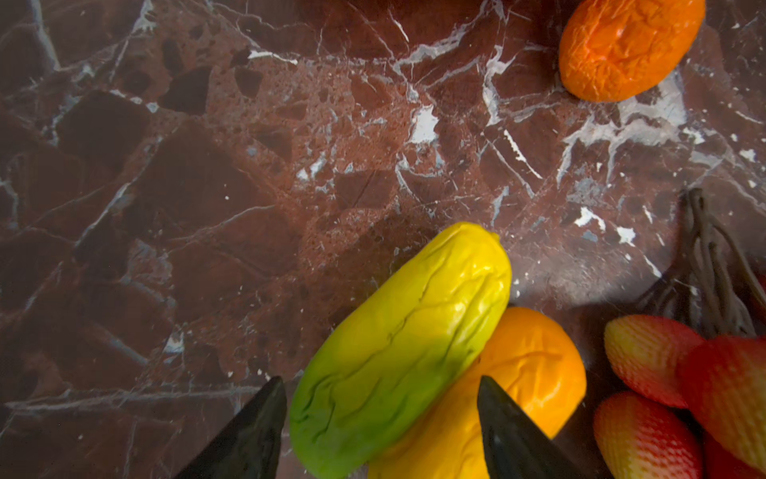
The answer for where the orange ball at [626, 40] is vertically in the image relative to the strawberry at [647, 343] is up.
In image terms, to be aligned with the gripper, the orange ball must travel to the left.
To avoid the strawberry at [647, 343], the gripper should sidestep left.
